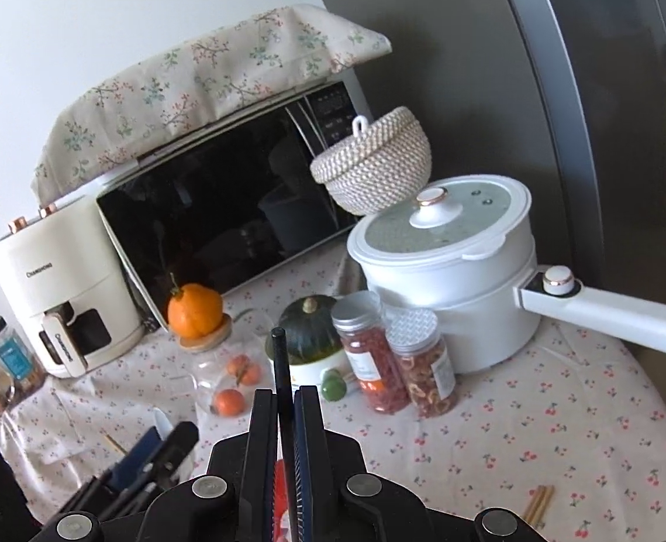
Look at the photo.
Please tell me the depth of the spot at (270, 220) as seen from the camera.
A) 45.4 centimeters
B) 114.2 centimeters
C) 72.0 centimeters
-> C
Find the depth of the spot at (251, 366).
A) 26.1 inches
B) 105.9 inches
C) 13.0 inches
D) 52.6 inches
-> A
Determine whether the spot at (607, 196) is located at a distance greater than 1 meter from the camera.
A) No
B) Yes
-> A
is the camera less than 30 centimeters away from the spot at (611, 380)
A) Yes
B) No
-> B
